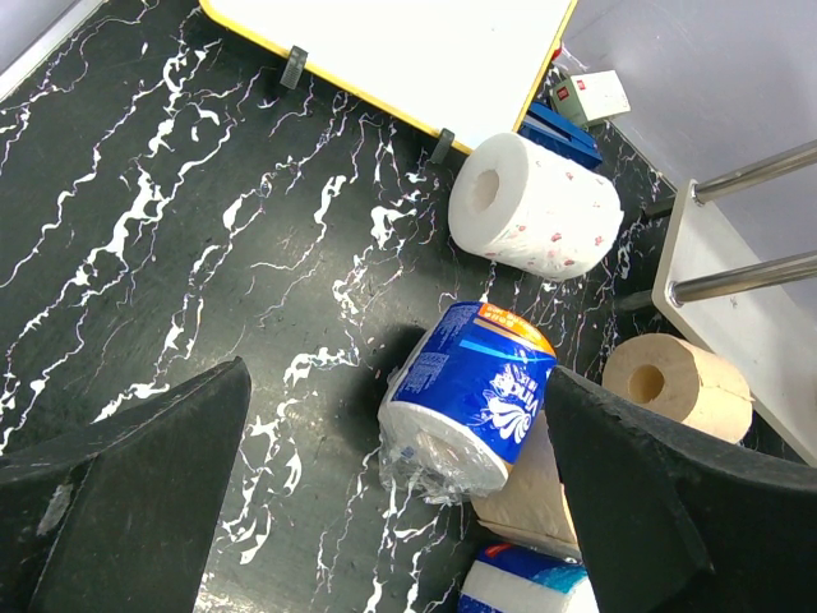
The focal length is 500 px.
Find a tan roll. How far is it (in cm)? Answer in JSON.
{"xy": [661, 373], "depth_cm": 49.6}
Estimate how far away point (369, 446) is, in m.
0.393
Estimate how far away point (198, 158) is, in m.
0.364
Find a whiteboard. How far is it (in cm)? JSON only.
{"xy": [455, 64], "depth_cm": 43.9}
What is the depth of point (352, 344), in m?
0.402
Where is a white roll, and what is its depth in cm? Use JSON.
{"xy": [531, 211], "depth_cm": 40.1}
